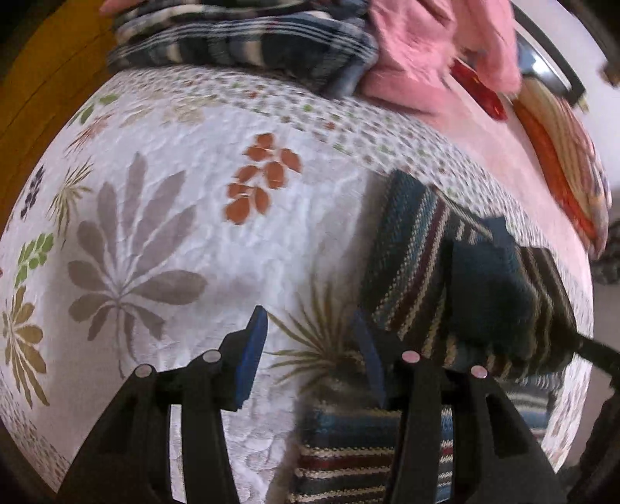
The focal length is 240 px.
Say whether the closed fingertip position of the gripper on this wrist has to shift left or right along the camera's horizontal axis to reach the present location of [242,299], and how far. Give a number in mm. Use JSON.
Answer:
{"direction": "left", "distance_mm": 51}

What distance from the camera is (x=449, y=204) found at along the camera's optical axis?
23.3 cm

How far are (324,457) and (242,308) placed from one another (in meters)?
0.134

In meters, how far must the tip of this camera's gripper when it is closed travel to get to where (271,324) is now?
0.053

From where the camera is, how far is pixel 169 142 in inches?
7.62

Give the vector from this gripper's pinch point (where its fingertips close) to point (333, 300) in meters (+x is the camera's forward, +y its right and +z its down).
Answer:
(0.060, 0.019, 0.002)

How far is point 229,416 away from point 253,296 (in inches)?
3.79

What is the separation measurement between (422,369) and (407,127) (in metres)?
0.318

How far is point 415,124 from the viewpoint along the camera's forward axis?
28.9 cm

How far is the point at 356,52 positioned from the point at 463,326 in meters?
0.312

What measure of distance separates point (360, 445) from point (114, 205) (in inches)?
11.93

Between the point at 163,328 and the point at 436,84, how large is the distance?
447 mm

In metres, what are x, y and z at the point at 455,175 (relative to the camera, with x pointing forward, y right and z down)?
(0.271, 0.198, -0.110)

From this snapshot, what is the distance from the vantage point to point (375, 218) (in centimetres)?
22.1

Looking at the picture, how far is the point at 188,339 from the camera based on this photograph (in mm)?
151

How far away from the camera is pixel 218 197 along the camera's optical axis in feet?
0.618

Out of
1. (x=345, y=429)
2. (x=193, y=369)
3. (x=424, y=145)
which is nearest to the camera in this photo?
(x=193, y=369)

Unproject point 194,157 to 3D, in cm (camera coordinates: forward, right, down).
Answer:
(19.4, -11.1, -9.3)

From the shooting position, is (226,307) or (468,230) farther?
(468,230)

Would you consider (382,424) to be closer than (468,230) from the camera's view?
Yes

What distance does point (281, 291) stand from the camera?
0.180 meters

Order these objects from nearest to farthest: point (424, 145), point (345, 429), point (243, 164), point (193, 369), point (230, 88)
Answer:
point (193, 369)
point (345, 429)
point (243, 164)
point (230, 88)
point (424, 145)

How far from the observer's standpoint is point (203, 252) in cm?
17.4

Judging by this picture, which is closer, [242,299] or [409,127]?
[242,299]

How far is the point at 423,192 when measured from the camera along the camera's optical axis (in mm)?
210

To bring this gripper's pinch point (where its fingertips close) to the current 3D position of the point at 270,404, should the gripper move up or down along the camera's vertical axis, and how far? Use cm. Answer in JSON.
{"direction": "down", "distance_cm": 7.7}

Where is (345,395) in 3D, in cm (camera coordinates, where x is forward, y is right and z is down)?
(15.5, 2.5, 10.4)
